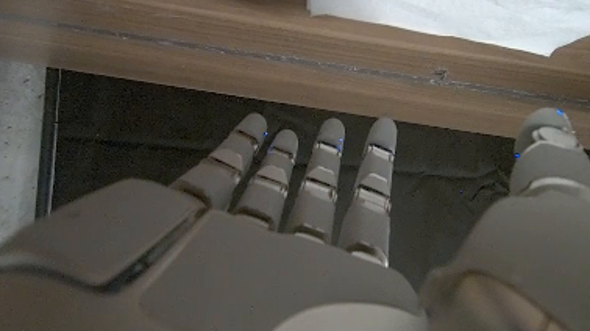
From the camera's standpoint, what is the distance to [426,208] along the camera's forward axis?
0.574 meters

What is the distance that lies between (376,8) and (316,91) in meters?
0.269

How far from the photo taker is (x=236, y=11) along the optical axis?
0.240 meters

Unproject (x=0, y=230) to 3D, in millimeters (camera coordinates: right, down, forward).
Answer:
(-501, 102, 668)

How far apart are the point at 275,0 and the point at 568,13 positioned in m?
0.158

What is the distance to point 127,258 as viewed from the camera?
6.5cm

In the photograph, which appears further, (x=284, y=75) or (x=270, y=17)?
(x=284, y=75)

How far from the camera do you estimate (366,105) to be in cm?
49.0

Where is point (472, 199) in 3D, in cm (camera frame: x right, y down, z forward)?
(30.5, 5.3, 56.2)

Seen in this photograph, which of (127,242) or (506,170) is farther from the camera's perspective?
(506,170)

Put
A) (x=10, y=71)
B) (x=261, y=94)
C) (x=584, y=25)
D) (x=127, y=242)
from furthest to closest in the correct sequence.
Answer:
(x=10, y=71), (x=261, y=94), (x=584, y=25), (x=127, y=242)

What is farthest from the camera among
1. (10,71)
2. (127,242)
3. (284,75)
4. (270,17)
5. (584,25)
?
(10,71)

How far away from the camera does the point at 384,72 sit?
311 millimetres

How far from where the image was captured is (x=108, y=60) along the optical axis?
49.2 cm

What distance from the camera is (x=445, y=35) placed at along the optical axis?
0.660ft

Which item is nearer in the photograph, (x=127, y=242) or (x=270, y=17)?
(x=127, y=242)

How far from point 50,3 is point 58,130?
1.411 ft

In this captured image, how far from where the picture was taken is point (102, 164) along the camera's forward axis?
653 millimetres

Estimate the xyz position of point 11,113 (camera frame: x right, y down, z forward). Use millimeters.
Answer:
(-476, -84, 653)

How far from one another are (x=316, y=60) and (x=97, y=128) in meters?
0.492

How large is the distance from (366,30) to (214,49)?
0.171 m

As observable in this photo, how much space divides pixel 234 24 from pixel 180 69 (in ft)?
0.736

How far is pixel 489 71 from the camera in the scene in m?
0.258
